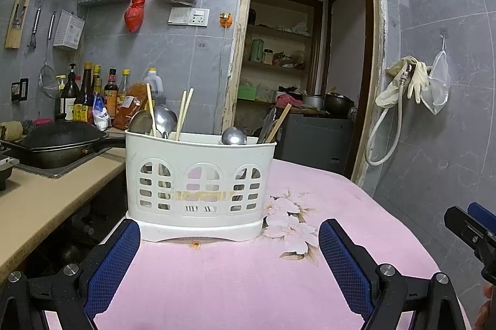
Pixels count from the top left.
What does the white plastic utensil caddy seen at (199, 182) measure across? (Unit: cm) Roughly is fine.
My estimate is 17 centimeters.
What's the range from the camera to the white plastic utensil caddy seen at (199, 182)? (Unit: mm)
I'd say 247 millimeters.
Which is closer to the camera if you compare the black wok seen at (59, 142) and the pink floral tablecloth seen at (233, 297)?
The pink floral tablecloth is nearer.
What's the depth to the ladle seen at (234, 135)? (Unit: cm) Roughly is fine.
It's roughly 31 centimeters from the lens.
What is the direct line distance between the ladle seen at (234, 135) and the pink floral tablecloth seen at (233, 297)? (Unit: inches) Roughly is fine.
Around 8 inches.
